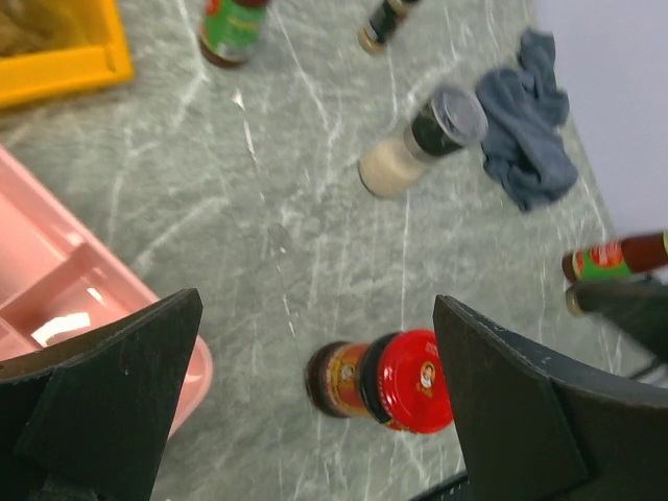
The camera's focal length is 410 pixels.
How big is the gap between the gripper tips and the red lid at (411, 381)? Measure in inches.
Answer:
5.3 in
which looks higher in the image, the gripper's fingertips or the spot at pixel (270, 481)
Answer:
The gripper's fingertips
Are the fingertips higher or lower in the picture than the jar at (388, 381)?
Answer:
Higher
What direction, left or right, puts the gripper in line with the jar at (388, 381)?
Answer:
Right
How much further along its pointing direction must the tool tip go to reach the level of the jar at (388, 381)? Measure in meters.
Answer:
0.018 m
